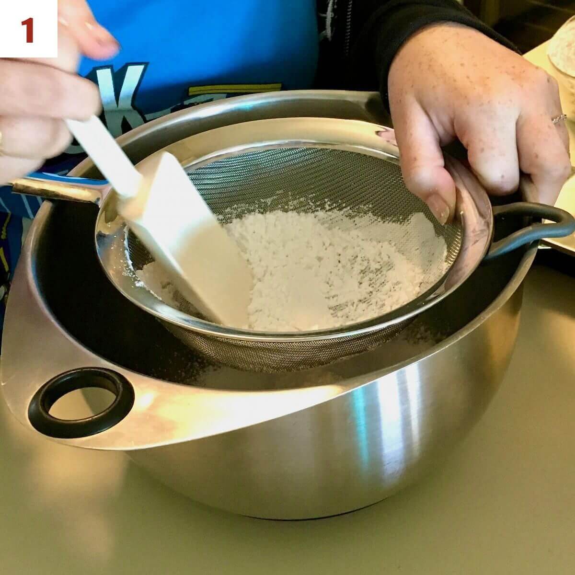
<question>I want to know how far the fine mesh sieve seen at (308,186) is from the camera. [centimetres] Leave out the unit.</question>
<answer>55.1</answer>
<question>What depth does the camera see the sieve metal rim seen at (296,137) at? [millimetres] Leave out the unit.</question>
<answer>517</answer>
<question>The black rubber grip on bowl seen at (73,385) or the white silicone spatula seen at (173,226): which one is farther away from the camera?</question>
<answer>white silicone spatula</answer>
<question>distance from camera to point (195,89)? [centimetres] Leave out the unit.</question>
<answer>57.2</answer>
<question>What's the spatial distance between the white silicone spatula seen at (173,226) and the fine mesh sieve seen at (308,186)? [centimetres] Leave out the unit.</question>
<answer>11.7</answer>
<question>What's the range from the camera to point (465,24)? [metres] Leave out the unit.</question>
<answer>0.484</answer>
